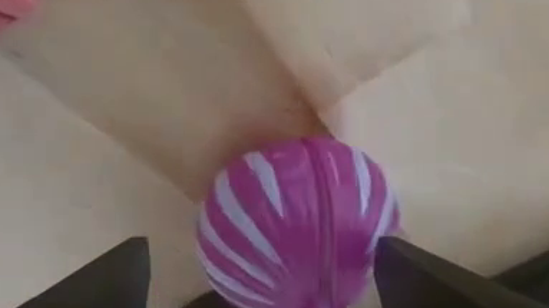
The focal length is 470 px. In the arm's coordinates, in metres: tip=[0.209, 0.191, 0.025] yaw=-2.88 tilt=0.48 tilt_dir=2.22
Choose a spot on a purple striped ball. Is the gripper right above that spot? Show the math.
Purple striped ball: at (297, 229)
Going straight down, the gripper lands at: (269, 251)
Gap right in the image ≈ 0.005 m
Gap up in the image ≈ 0.009 m
Image right, in the arm's axes = (cos(yaw), sin(yaw)) = (cos(-2.88), sin(-2.88)) = (-0.966, -0.259)
Image up, in the arm's axes = (-sin(yaw), cos(yaw)) = (0.259, -0.966)
Move = gap right × image right + gap up × image up = 0.005 × (-0.966, -0.259) + 0.009 × (0.259, -0.966) = (-0.002, -0.010) m
Target = tip + move = (0.209, 0.191) + (-0.002, -0.010) = (0.207, 0.181) m
Length of the move = √((-0.002)² + (-0.010)²) = 0.010 m
Lined up (within 0.02 m)? 0.010 < 0.02, so yes
